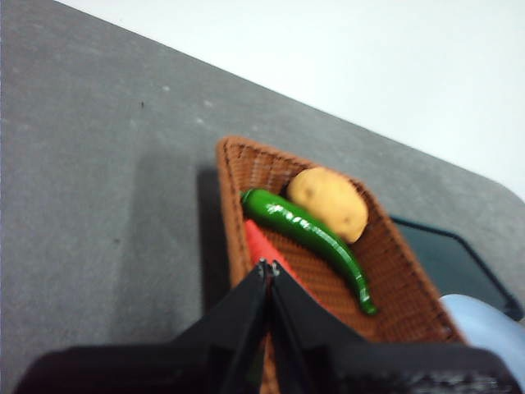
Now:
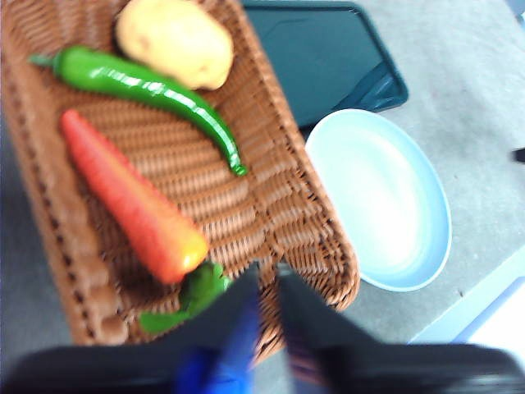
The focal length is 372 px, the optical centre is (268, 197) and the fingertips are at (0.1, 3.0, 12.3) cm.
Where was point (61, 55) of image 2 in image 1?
[251, 190]
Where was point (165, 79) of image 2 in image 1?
[317, 221]
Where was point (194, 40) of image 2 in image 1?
[344, 198]
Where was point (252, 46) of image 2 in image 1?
[384, 215]
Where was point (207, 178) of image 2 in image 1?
[339, 307]
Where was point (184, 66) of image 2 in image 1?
[333, 215]
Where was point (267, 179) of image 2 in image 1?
[398, 321]
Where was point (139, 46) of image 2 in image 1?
[305, 195]
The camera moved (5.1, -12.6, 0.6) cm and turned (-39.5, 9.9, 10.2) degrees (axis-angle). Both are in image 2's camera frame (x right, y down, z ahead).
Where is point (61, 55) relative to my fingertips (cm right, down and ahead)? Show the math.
Same point in image 1: (251, 190)
Lens distortion: small
Without the rotation = (251, 190) rotated by (39.5, -9.9, -10.2) degrees = (136, -113)
Shift in y = -113 − 55 = -168 px
Pixels from centre = -113 − 197 = -310 px
Depth = (focal length × move down − pixels from centre × move ahead) / shift = (372 × (-12.6) − (-310) × 0.6) / (-168) = (-4687.2 − (-186)) / (-168) = -4501.2 / (-168) = 26.8 cm
Right of the camera = (x − centre x) × depth / focal length = (61 − 268) × 26.8 / 372 = -14.9 cm
Down from the camera = (y − centre y) × depth / focal length = (55 − 197) × 26.8 / 372 = -10.2 cm
From the fingertips = (right, down, depth) − fingertips = (-14.9, -10.2, 26.8) − (0.1, 3.0, 12.3) = (-15.0, -13.2, 14.5) cm
Is that point where the fingertips would close? no
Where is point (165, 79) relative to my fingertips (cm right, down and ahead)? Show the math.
Same point in image 1: (317, 221)
Lens distortion: small
Without the rotation = (317, 221) rotated by (39.5, -9.9, -10.2) degrees = (231, -75)
Shift in y = -75 − 79 = -154 px
Pixels from centre = -75 − 197 = -272 px
Depth = (focal length × move down − pixels from centre × move ahead) / shift = (372 × (-12.6) − (-272) × 0.6) / (-154) = (-4687.2 − (-163.2)) / (-154) = -4524 / (-154) = 29.4 cm
Right of the camera = (x − centre x) × depth / focal length = (165 − 268) × 29.4 / 372 = -8.1 cm
Down from the camera = (y − centre y) × depth / focal length = (79 − 197) × 29.4 / 372 = -9.3 cm
From the fingertips = (right, down, depth) − fingertips = (-8.1, -9.3, 29.4) − (0.1, 3.0, 12.3) = (-8.2, -12.3, 17.1) cm
Is that point where the fingertips would close? no
